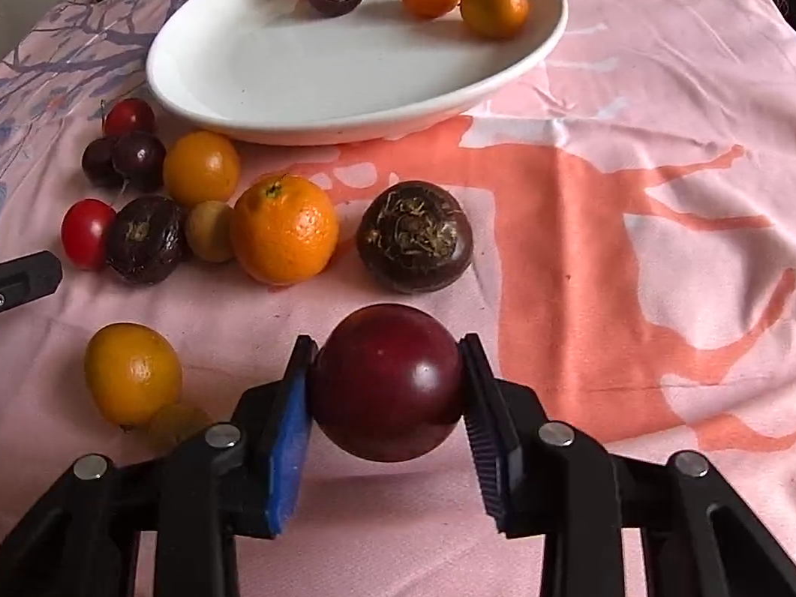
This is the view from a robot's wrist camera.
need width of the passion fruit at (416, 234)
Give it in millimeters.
39
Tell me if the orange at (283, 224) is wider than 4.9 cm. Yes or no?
No.
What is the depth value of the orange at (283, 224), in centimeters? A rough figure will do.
15
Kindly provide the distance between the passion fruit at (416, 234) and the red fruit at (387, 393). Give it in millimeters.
68
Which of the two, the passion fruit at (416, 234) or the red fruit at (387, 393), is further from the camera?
passion fruit
